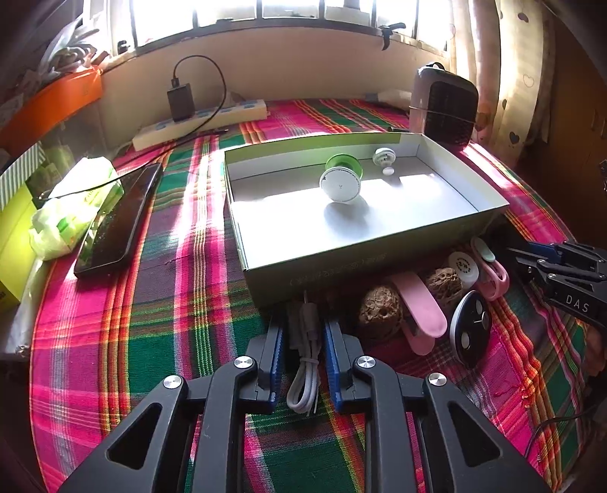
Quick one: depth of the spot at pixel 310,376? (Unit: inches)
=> 4.1 in from the camera.
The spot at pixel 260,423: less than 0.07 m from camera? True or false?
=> False
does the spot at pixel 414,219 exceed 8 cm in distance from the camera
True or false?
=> True
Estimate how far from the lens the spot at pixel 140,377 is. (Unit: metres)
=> Somewhere near 0.102 m.
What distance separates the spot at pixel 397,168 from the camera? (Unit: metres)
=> Roughly 0.241 m.
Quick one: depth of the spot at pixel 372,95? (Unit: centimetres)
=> About 44.5 cm from the camera.
